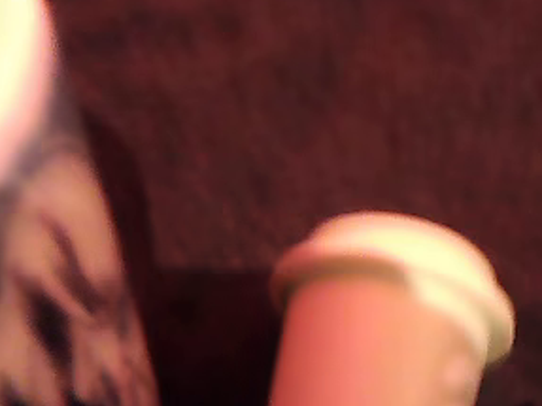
Between the cream capsule at (382, 388) and pixel (425, 0), the one lying at greater depth is pixel (425, 0).
Between pixel (250, 401) and pixel (269, 233), the one lying at greater depth is pixel (269, 233).
Between pixel (157, 157) and pixel (461, 323), the one lying at greater depth is pixel (157, 157).
From pixel (250, 401) to the cream capsule at (382, 388) it is 35 millimetres.
In the real scene, pixel (269, 233) and pixel (425, 0) are separated by 79 millimetres, point to point.
Pixel (129, 259) appears at a camera distance of 161 millimetres.
Pixel (184, 261) has a depth from the camera of 159 millimetres.
Going straight from pixel (129, 259) to pixel (184, 261) covers 10 millimetres.
